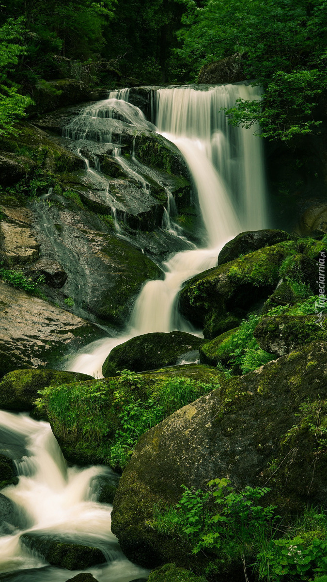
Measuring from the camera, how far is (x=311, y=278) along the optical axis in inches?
275

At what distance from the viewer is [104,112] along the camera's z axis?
55.0ft

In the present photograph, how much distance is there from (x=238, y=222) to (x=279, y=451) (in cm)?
1241

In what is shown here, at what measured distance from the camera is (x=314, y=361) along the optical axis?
355cm

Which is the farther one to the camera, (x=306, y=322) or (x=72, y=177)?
(x=72, y=177)

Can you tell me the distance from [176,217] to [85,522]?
35.2 feet

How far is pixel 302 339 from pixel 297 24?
12203 mm

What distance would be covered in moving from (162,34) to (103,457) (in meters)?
31.4

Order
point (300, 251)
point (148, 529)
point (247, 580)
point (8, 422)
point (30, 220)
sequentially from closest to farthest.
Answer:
point (247, 580), point (148, 529), point (8, 422), point (300, 251), point (30, 220)

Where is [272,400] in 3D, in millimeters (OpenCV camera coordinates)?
(935, 945, 3605)

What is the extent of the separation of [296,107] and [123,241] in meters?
6.43

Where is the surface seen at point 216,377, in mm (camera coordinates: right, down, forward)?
(726, 1182, 5750)

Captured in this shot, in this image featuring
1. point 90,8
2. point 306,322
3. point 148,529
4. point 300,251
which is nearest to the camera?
point 148,529

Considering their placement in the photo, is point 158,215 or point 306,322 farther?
point 158,215

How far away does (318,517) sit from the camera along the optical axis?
9.59ft

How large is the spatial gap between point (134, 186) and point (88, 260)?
3.64 metres

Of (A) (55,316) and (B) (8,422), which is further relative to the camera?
(A) (55,316)

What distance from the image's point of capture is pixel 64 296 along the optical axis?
10250 mm

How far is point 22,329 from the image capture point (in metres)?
8.47

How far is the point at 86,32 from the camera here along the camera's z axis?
70.5 ft

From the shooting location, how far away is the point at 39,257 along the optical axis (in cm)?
1050

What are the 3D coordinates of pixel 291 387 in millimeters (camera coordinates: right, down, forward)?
(1092, 818, 3561)

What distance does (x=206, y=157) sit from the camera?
16016mm
